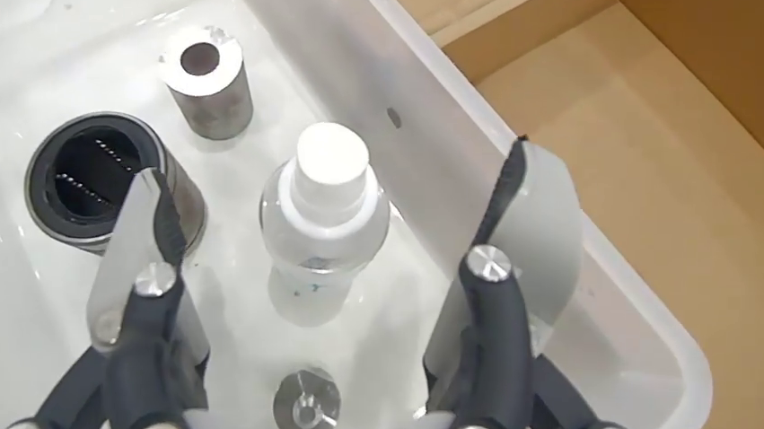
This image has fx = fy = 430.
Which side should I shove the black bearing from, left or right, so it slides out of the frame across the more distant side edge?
Left
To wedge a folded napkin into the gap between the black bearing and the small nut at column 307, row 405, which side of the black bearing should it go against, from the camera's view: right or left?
Right
